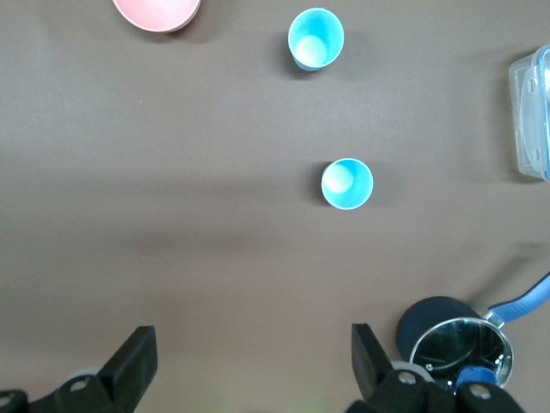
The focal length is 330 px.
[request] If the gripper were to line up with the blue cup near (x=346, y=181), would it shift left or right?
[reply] right
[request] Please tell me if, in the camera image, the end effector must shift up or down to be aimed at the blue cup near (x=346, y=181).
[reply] up
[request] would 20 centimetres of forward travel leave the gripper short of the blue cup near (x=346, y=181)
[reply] yes
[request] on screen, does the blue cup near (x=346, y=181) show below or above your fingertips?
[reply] above
